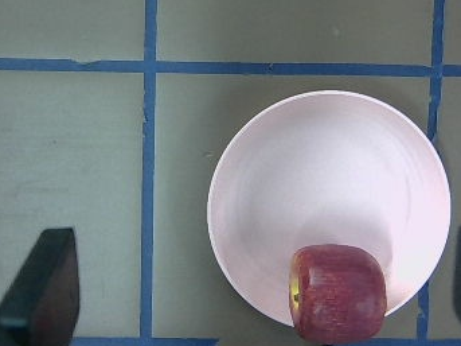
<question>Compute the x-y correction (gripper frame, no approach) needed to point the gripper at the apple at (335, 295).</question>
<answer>67 millimeters right; 170 millimeters down.</answer>
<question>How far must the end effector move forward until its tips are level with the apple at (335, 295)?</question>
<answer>274 millimeters.</answer>
